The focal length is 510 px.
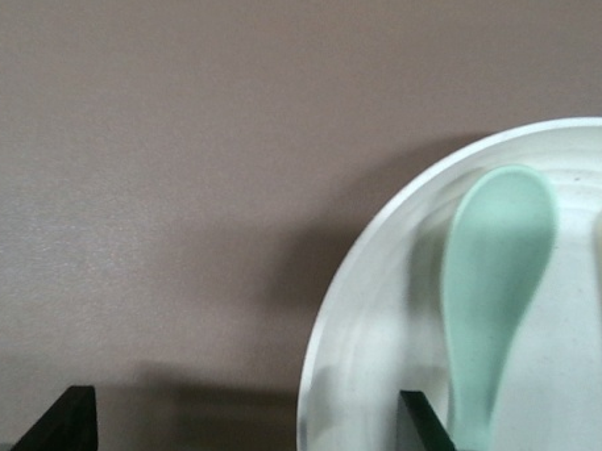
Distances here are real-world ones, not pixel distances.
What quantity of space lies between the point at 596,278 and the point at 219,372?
0.144m

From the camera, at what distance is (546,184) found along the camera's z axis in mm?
187

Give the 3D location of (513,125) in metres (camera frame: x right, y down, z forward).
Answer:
(0.082, -0.039, 0.201)

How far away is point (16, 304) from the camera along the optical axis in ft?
0.584

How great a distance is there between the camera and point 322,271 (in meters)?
0.190

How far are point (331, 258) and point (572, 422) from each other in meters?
0.107

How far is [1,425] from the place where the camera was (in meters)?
0.174

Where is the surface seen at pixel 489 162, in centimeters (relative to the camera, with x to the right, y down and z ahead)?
(6.6, -2.2, 18.3)

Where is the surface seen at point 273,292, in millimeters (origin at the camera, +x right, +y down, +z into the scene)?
(-10, 25, 187)

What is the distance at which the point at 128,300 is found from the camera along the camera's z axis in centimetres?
18.2

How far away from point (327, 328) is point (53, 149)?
0.119 metres

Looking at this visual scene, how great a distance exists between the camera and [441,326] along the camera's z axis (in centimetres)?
18.9

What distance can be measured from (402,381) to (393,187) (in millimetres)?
72

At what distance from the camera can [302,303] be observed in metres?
0.188

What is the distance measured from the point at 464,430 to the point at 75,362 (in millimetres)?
140

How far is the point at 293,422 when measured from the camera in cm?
18.5

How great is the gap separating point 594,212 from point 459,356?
0.250ft

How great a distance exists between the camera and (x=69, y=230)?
0.182 metres
